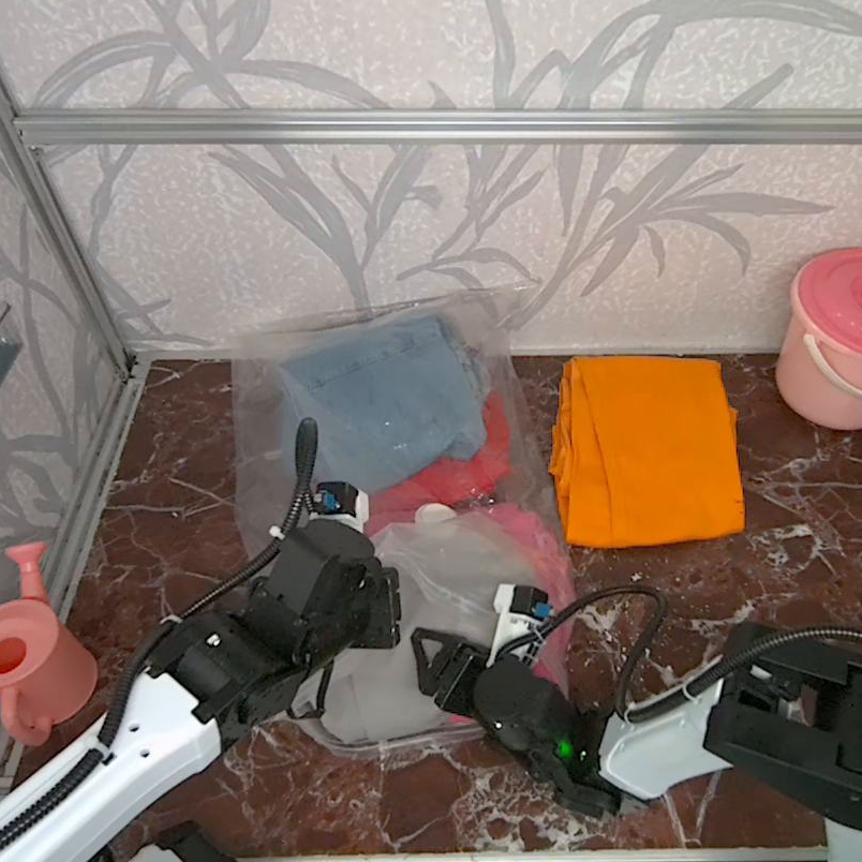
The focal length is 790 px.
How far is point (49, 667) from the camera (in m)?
0.798
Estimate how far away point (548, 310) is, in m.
1.216
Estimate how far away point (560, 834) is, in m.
0.802
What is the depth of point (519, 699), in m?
0.676
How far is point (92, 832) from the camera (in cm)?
46.0
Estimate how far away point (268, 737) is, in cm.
86.6
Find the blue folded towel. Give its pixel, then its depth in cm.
(388, 399), 103.9 cm
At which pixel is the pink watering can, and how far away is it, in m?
(42, 667), 0.797 m
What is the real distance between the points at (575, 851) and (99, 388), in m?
0.938
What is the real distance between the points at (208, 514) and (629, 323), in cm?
68.7
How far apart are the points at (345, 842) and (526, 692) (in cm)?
28.7
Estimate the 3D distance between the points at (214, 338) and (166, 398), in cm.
12.8
